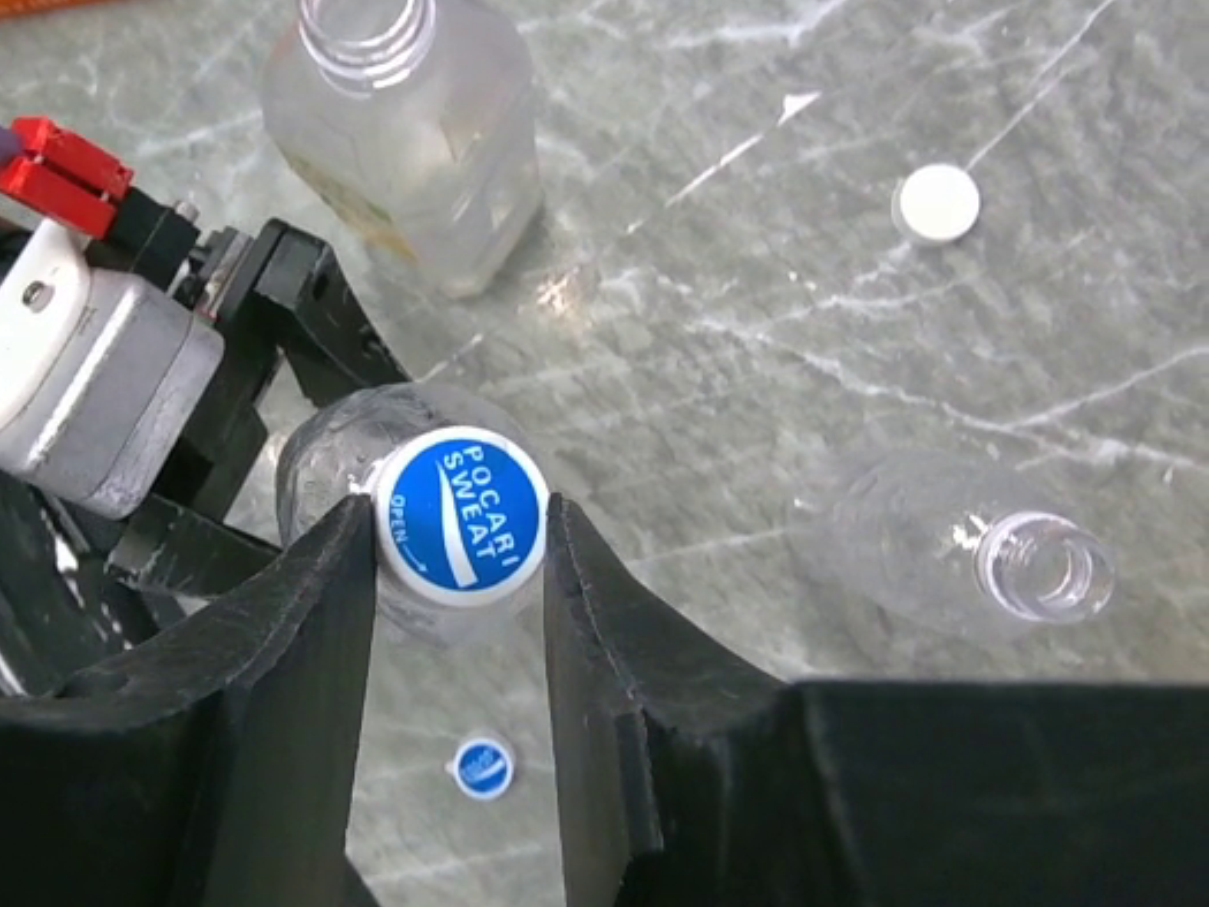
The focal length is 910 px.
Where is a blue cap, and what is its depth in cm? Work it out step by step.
Position in the image: (459, 514)
Opposite edges: (378, 516), (544, 516)
Size in the image = 544 − 378 = 166 px
True size ≈ 2.6 cm
Depth = focal length × true size ÷ size in the image = 910 × 2.6 ÷ 166 = 14.3 cm
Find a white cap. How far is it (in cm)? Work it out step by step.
Position in the image: (936, 203)
Opposite edges: (892, 204), (979, 204)
Size in the image = 979 − 892 = 87 px
True size ≈ 4.2 cm
Depth = focal length × true size ÷ size in the image = 910 × 4.2 ÷ 87 = 43.9 cm
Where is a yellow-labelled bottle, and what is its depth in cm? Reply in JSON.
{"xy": [404, 104], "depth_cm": 28.4}
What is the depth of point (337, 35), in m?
0.268
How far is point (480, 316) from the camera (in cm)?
47.6
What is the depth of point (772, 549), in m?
0.456
